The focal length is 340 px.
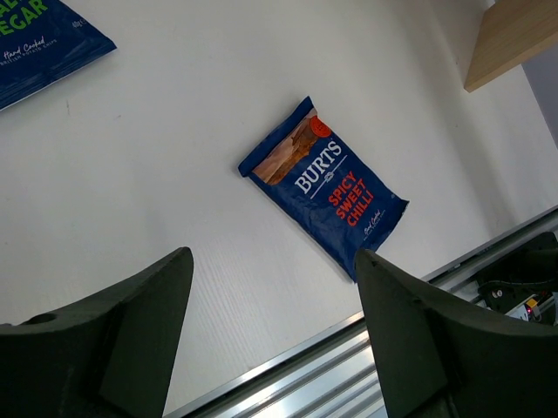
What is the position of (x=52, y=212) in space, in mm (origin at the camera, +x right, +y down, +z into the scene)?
(-211, 0, 312)

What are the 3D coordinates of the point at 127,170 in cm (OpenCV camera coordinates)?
(-15.5, -4.3, 34.3)

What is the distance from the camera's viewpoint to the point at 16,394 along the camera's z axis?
2.11 inches

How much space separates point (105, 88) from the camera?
350 millimetres

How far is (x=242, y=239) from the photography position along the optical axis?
37.4cm

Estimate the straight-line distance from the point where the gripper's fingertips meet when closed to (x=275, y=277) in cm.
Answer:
23.7

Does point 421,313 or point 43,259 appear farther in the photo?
point 43,259

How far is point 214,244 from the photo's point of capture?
362 millimetres

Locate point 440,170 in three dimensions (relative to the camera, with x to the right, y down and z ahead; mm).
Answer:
(241, -63, 508)

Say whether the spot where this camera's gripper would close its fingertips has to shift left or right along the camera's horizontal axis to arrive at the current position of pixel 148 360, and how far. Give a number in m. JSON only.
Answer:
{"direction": "left", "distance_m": 0.036}

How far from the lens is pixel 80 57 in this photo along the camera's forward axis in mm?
327

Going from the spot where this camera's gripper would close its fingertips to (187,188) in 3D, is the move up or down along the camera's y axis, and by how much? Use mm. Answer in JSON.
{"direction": "up", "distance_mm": 45}

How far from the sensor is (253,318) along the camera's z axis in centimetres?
36.2

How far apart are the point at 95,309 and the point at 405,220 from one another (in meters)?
0.441

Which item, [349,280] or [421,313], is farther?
[349,280]

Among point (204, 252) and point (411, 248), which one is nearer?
point (204, 252)

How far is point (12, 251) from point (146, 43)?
0.251 meters

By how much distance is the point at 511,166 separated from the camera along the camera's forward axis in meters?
0.574

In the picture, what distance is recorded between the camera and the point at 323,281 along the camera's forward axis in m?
0.401

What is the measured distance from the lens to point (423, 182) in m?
0.490

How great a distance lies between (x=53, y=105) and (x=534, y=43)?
0.608 m

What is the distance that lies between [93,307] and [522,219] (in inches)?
25.81

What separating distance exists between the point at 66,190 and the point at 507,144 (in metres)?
0.660

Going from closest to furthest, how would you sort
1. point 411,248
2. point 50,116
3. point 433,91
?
point 50,116 → point 411,248 → point 433,91

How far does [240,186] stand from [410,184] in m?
0.248

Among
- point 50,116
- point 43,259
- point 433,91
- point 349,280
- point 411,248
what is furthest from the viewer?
point 433,91

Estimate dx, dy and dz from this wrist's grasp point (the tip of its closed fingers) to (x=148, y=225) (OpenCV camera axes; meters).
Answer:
(-0.130, -0.005, 0.191)
